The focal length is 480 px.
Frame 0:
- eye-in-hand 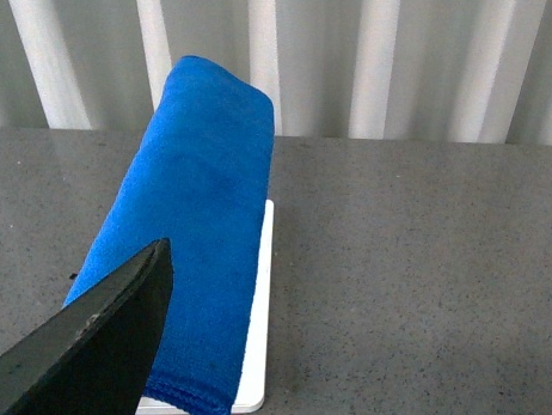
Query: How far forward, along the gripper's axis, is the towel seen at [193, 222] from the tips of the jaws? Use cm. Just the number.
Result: 14.9
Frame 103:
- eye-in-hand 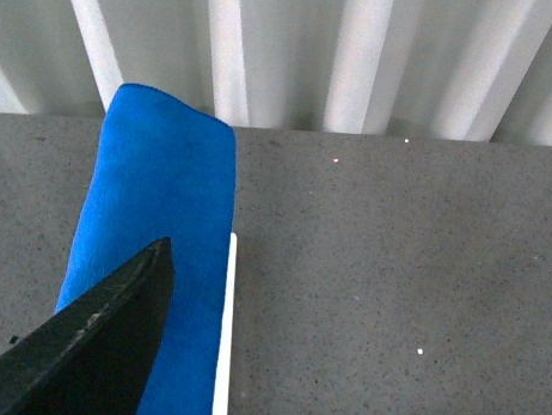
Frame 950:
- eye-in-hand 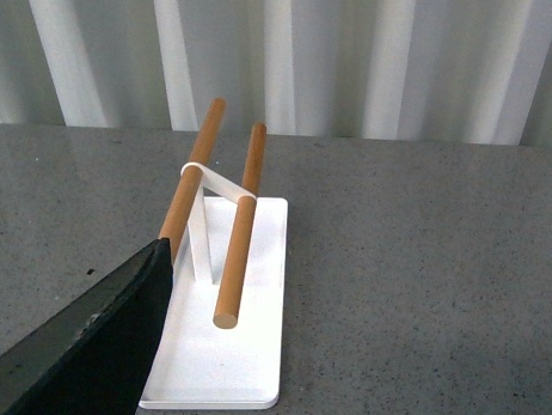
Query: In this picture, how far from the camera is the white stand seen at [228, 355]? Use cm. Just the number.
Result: 38.4
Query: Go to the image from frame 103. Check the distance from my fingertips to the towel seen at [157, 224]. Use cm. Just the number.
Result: 25.7
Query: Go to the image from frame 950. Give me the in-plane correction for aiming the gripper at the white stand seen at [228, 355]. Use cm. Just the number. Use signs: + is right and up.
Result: (-8.1, -26.1)
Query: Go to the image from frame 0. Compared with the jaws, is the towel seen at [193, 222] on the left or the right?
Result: left
